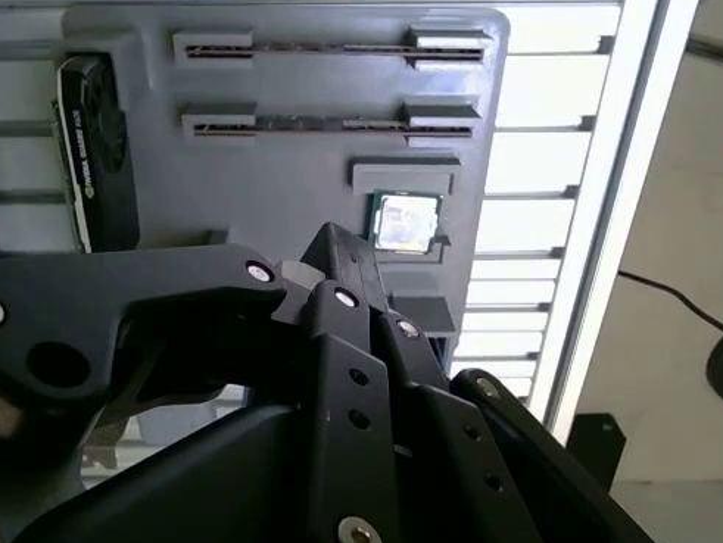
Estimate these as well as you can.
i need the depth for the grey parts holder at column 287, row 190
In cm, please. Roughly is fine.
32 centimetres or so.

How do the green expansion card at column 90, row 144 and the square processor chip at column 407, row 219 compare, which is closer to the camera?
It's the green expansion card.

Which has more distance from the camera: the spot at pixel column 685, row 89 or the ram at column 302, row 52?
The spot at pixel column 685, row 89 is the more distant one.

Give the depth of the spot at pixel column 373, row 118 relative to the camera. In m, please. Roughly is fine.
Somewhere near 0.30 metres.

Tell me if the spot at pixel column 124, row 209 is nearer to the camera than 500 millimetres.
yes

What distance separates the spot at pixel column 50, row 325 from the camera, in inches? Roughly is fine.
The depth is 3 inches.

